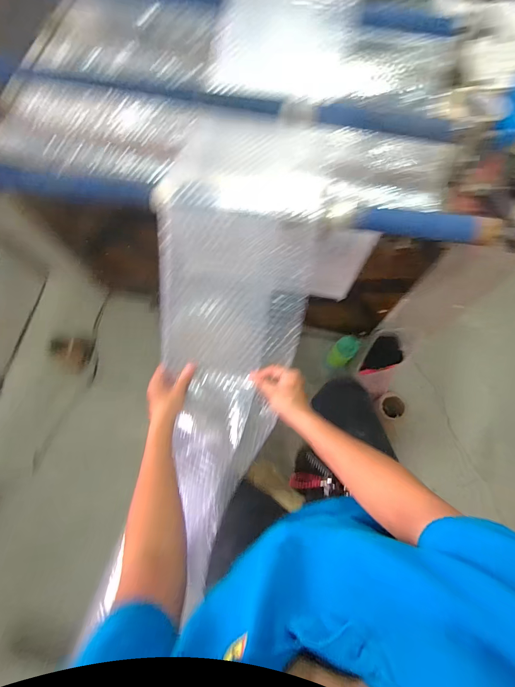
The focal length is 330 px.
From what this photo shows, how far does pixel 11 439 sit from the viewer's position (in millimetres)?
1127

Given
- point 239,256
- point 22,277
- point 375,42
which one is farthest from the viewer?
point 22,277

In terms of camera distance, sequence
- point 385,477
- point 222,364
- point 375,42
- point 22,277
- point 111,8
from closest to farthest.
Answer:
point 385,477
point 222,364
point 375,42
point 111,8
point 22,277

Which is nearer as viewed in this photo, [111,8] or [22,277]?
[111,8]

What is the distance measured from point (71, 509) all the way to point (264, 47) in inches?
57.36

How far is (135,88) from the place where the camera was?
660mm

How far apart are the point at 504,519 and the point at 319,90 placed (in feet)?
4.544

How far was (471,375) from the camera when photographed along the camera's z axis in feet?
4.005

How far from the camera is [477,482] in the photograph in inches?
43.50

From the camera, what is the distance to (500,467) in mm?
1163

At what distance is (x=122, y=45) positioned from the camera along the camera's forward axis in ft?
2.300

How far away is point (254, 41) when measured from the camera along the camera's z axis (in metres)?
0.664

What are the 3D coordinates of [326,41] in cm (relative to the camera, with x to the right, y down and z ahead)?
(13.9, -60.8, 66.3)

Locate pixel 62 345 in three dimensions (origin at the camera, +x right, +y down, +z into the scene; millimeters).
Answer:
(-691, 7, 1167)

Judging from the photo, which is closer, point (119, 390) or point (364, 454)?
point (364, 454)

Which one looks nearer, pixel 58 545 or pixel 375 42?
pixel 375 42

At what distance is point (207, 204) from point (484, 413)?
124.7 cm

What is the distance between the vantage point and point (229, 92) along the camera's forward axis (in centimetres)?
57.3

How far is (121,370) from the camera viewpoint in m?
1.301

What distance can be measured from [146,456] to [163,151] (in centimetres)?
55.0

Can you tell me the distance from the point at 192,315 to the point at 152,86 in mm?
491

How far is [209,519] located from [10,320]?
1.170 meters

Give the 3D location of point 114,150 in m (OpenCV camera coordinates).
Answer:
(-0.267, -0.361, 0.617)
